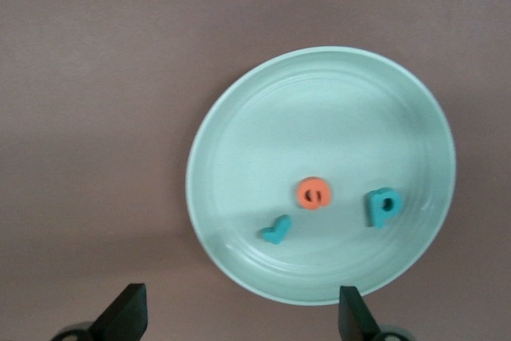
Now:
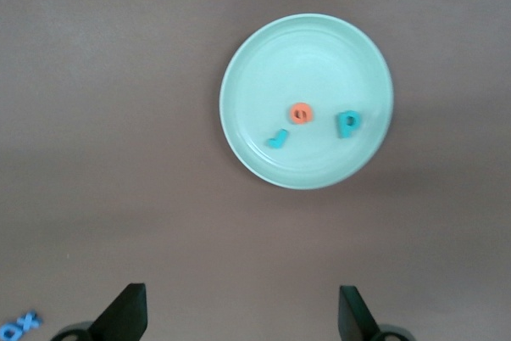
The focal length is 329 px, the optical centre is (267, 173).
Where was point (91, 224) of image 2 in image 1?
out of view
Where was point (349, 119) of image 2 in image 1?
[386, 201]
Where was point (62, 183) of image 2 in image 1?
out of view
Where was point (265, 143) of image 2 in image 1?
[258, 235]
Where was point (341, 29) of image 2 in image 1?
[380, 70]
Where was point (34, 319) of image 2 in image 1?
out of view
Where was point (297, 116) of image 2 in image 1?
[308, 197]
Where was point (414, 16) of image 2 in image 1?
[489, 50]
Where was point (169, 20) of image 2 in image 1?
[108, 51]
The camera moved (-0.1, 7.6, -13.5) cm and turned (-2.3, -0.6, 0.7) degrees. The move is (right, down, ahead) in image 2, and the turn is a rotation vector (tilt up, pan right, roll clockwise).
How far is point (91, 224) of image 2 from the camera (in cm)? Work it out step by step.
Same point in image 1: out of view, so can't triangulate
Depth by eye ≈ 43.4 cm
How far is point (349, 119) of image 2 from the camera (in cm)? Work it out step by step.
Same point in image 1: (386, 201)
Lens distortion: small
With the camera's turn undone = (386, 201) rotated by (2.3, 0.6, -0.7) degrees = (390, 186)
Parallax in y = 186 - 119 = 67 px
Pixels from centre = 186 - 173 = 13 px
Depth = (focal length · move down - pixels from centre · move ahead) / parallax = (329 · 7.6 - 13 · (-13.5)) / 67 = (2500.4 - (-175.5)) / 67 = 2675.9 / 67 = 39.9 cm
